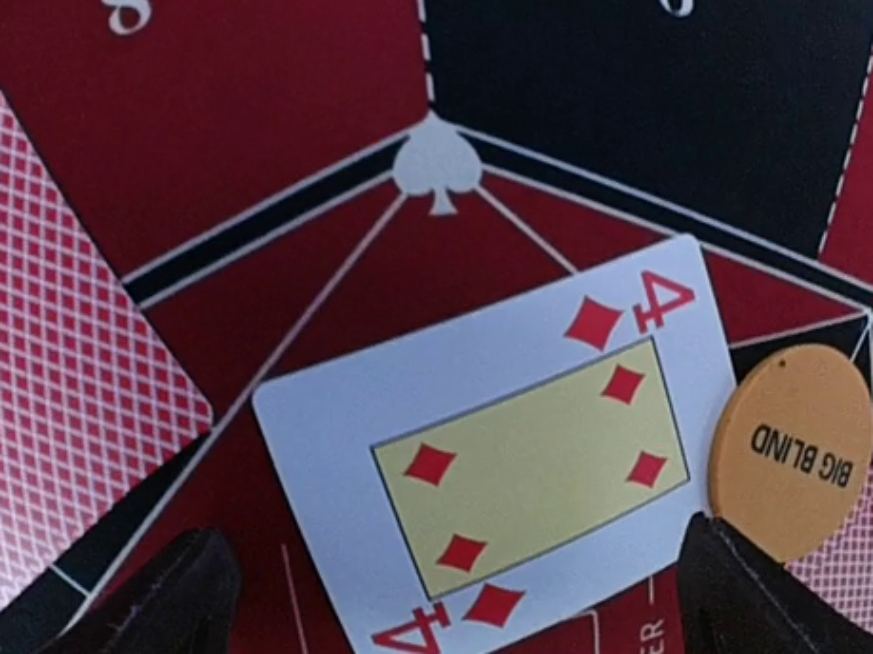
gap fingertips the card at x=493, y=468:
20 mm
